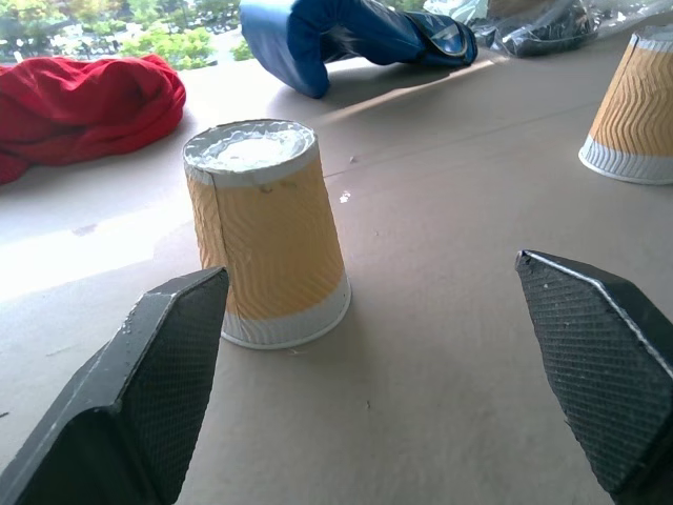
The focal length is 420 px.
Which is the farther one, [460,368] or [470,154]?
[470,154]

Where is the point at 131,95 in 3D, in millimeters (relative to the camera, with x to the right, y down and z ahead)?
(-193, -150, 384)

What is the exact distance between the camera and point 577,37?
531 mm

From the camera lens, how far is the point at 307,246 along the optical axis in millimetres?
168

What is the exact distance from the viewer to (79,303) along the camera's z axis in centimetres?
21.3

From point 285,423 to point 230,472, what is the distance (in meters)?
0.024

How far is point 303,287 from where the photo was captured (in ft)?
0.564

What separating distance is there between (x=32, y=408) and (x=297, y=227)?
5.01 inches

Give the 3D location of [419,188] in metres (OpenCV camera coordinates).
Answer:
(0.057, -0.046, 0.289)

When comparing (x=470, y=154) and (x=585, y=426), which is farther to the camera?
(x=470, y=154)

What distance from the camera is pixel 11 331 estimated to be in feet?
0.650

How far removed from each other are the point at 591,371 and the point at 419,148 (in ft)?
0.958

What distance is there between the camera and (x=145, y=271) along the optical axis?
9.12 inches

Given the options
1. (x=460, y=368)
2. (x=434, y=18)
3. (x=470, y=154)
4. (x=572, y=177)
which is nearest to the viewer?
(x=460, y=368)

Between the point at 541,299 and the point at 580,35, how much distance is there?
0.596m

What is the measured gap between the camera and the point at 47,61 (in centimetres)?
36.4

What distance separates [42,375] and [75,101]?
0.924 ft

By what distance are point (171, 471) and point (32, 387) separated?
14.3cm

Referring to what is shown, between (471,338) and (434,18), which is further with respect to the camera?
(434,18)

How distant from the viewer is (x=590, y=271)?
0.079 metres

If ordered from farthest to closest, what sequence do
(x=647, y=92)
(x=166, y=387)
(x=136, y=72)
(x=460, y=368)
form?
1. (x=136, y=72)
2. (x=647, y=92)
3. (x=460, y=368)
4. (x=166, y=387)

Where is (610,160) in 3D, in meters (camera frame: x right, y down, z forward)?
(0.186, -0.064, 0.278)

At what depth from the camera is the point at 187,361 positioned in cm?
7.6
